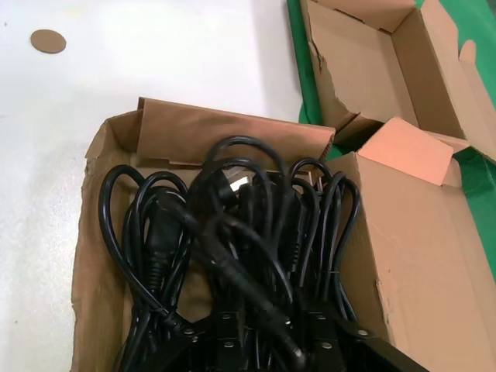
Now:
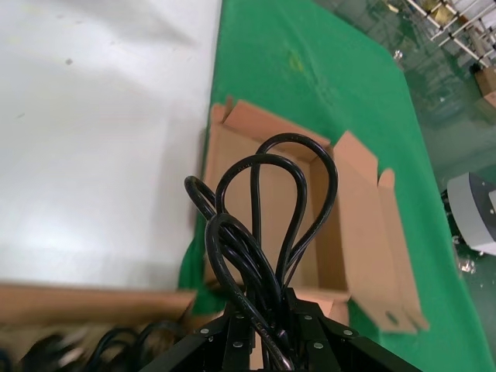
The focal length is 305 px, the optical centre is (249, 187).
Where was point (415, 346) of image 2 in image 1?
out of view
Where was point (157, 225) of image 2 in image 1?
[267, 86]
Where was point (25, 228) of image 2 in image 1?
[153, 84]
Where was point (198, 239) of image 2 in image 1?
[307, 98]
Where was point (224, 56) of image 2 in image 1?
out of view
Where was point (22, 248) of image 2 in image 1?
hidden
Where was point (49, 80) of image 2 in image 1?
out of view
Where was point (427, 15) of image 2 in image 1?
out of view
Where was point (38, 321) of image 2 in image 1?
[194, 157]
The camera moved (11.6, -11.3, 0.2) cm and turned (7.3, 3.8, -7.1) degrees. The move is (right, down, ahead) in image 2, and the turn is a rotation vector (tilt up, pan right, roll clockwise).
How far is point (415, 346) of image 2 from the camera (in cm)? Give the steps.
Match in image 1: out of view, so can't triangulate
Depth ≈ 47.3 cm
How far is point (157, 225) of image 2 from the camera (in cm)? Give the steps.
Match in image 1: (267, 86)
Lens distortion: small
Without the rotation = (267, 86) rotated by (-7.3, -3.8, 7.1) degrees = (256, 129)
Parallax in x = 256 - 157 = 99 px
Pixels from centre = 256 - 249 = 7 px
Depth = (focal length · move right - pixels from centre · move ahead) / parallax = (305 · 11.6 - 7 · 0.2) / 99 = (3538 - 1.4) / 99 = 3536.6 / 99 = 35.7 cm
